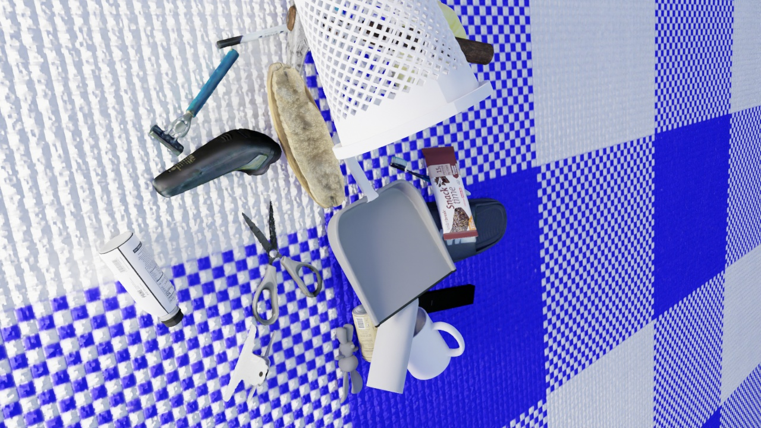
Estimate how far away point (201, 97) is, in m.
0.617
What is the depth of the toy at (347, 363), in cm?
80.0
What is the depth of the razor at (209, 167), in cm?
64.0
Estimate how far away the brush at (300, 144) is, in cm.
66.5
